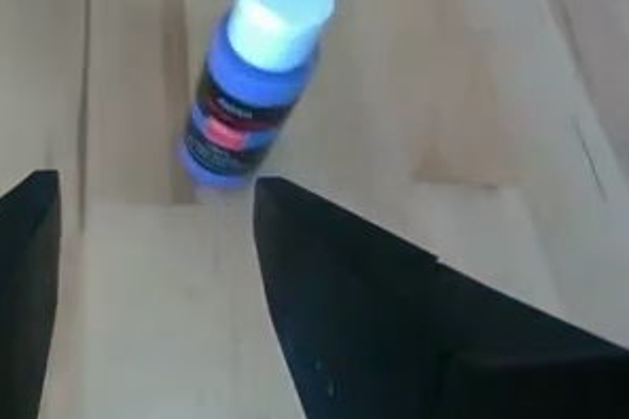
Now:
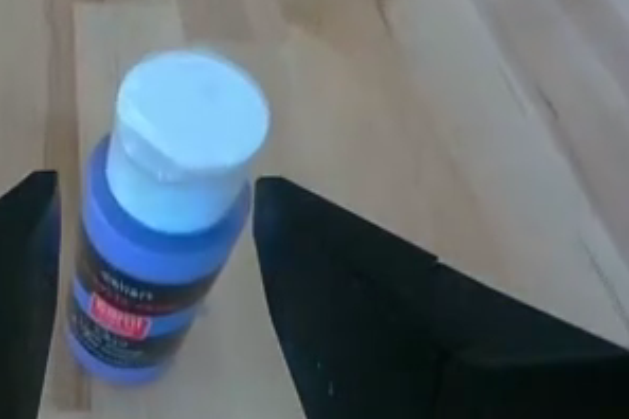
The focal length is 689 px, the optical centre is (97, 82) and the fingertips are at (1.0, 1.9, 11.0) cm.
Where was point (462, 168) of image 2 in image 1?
[486, 62]
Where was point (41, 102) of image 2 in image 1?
out of view
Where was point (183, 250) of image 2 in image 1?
[273, 82]
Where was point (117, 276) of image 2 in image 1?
[228, 99]
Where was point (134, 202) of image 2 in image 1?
[243, 47]
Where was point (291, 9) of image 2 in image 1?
out of view
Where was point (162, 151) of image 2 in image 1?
[267, 14]
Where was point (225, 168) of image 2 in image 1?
[305, 28]
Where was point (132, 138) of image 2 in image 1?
[248, 6]
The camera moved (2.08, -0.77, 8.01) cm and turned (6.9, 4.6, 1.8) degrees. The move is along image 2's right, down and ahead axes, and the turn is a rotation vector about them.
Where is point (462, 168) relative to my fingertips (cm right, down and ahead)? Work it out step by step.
In image 1: (486, 62)
Lens distortion: small
Corrected for the turn = (486, 62) rotated by (-6.9, -4.6, -1.8) degrees = (417, 133)
Disparity in x = 417 - 462 = -45 px
Pixels from centre = 417 - 97 = 320 px
Depth = (focal length · move right - pixels from centre · move ahead) / disparity = (689 · 2.08 - 320 · 8.01) / (-45) = (1433.12 - 2563.2) / (-45) = -1130.08 / (-45) = 25.1 cm
Right of the camera = (x - centre x) · depth / focal length = (462 - 97) · 25.1 / 689 = 13.3 cm
Down from the camera = (y - centre y) · depth / focal length = (168 - 82) · 25.1 / 689 = 3.1 cm
Offset = (right, down, depth) - fingertips = (13.3, 3.1, 25.1) - (1.0, 1.9, 11.0) = (12.3, 1.2, 14.1) cm
If I closed now, would that point be between the fingertips? no
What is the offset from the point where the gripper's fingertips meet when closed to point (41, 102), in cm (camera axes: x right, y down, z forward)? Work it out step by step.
In image 1: out of view, so can't triangulate
Estimated depth ≈ 24.3 cm
Right of the camera = (x - centre x) · depth / focal length = (41 - 97) · 24.3 / 689 = -2.0 cm
Down from the camera = (y - centre y) · depth / focal length = (102 - 82) · 24.3 / 689 = 0.7 cm
Offset = (right, down, depth) - fingertips = (-2.0, 0.7, 24.3) - (1.0, 1.9, 11.0) = (-3.0, -1.2, 13.3) cm
If I closed now, would that point be between the fingertips? no
